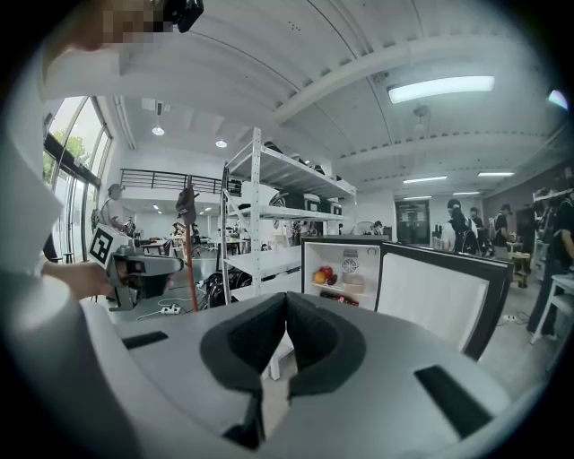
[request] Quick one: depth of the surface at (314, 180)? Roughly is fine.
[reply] 1.5 metres
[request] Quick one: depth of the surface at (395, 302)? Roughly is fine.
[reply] 0.3 metres
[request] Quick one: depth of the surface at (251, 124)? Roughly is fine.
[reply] 1.6 metres
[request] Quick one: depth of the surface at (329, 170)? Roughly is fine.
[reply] 2.7 metres
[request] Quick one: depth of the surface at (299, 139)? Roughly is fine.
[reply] 2.1 metres
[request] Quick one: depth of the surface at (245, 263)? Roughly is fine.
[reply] 1.0 metres
